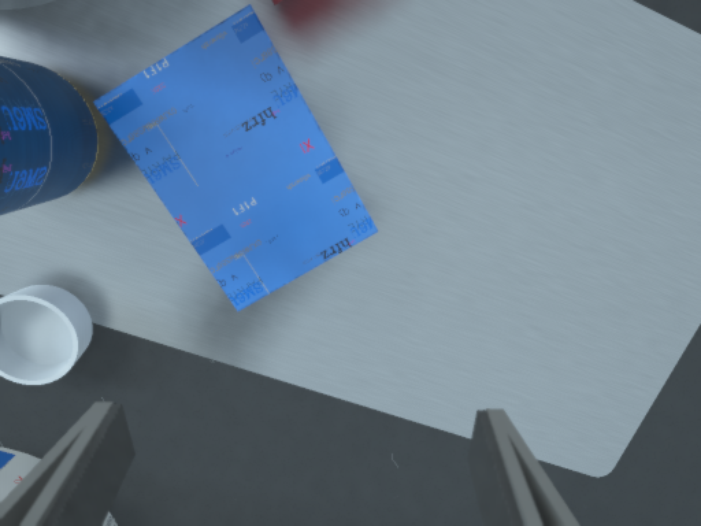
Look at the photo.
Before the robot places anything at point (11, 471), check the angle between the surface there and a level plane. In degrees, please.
~78°.
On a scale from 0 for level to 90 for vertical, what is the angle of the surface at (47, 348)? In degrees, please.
~0°.
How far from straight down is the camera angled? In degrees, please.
~16°.
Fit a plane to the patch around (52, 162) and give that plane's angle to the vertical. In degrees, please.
~0°.
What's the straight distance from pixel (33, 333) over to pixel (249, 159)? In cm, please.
~12.6 cm.
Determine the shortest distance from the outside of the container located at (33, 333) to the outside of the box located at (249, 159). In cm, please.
~6.2 cm.
